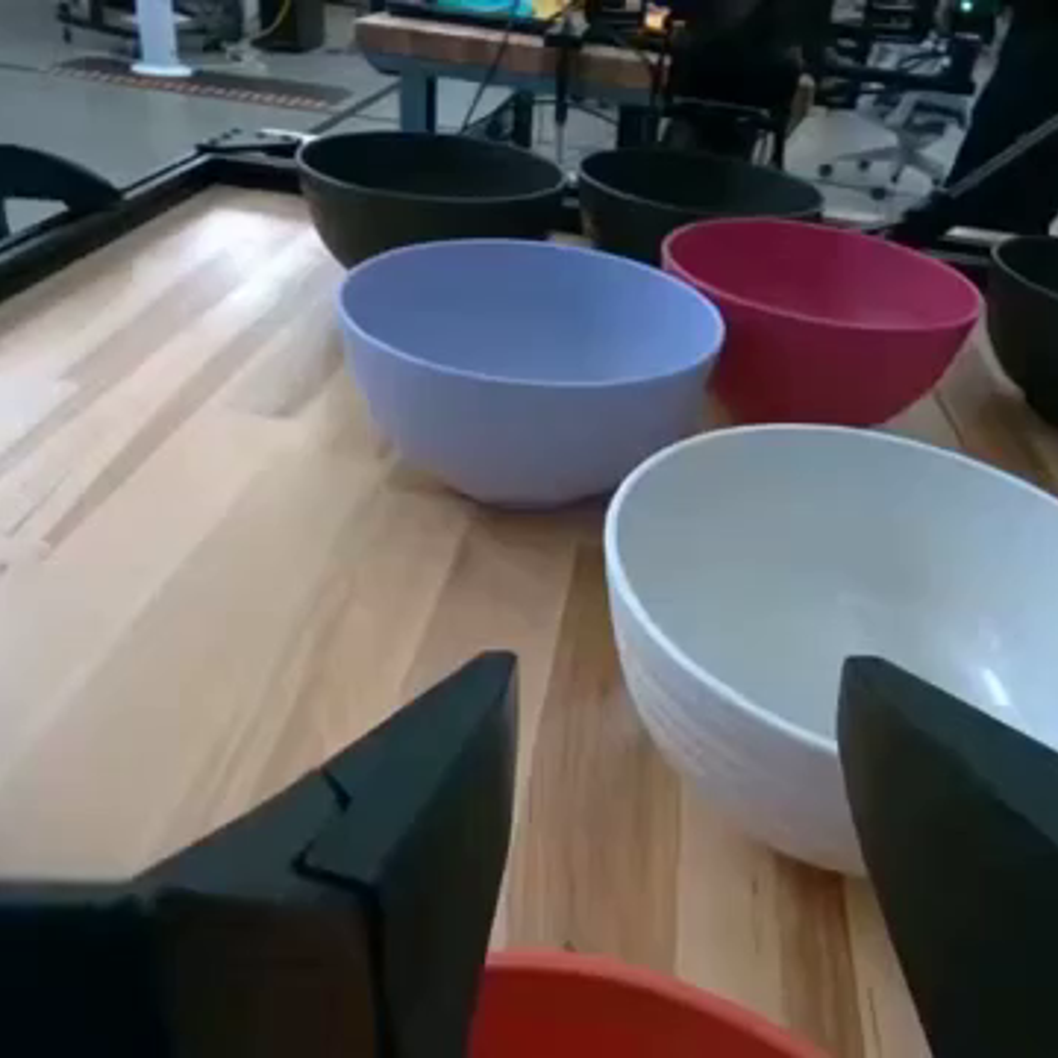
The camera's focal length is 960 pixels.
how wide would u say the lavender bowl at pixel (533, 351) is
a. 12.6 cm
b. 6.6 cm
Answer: a
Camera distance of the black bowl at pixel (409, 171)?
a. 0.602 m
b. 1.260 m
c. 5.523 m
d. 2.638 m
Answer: a
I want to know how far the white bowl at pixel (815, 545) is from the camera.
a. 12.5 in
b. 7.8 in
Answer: a
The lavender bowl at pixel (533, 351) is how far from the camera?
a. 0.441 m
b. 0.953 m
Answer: a
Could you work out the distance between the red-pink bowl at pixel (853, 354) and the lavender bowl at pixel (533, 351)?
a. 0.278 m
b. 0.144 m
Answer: b
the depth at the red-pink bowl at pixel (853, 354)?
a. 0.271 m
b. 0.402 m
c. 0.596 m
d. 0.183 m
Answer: b
